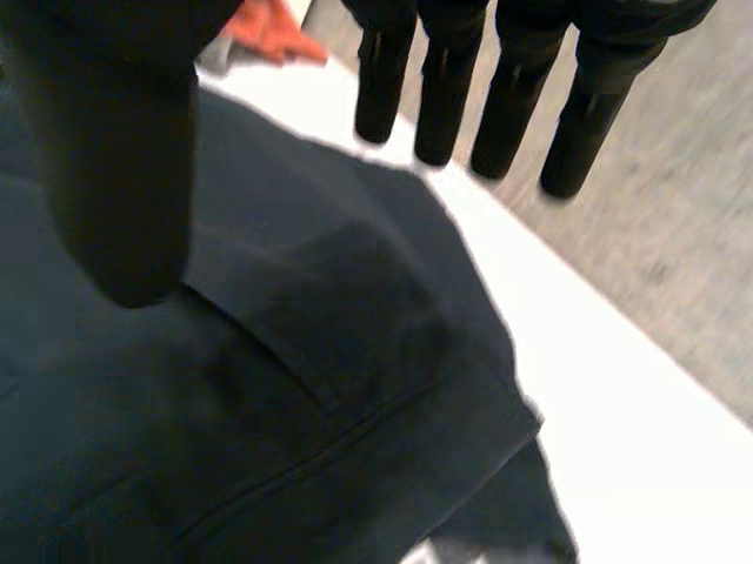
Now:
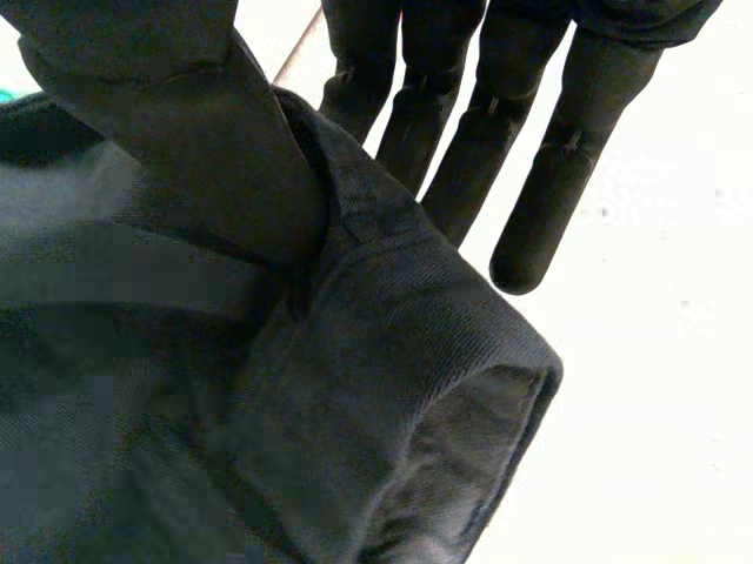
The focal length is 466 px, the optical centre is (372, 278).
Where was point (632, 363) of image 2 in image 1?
out of view
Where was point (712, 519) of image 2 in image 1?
out of view
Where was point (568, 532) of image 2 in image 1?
[733, 321]
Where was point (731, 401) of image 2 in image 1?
out of view
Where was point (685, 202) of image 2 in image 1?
out of view
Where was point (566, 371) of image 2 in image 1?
[748, 145]
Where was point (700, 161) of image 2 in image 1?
out of view
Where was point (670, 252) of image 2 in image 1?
out of view
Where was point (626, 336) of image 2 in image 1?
out of view
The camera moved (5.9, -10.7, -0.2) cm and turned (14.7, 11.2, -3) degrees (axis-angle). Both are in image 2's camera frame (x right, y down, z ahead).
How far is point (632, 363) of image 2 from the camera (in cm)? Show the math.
Same point in image 1: out of view, so can't triangulate
Estimated depth ≈ 56.3 cm
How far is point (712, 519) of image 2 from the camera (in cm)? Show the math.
Same point in image 1: out of view, so can't triangulate
Estimated depth ≈ 50.6 cm
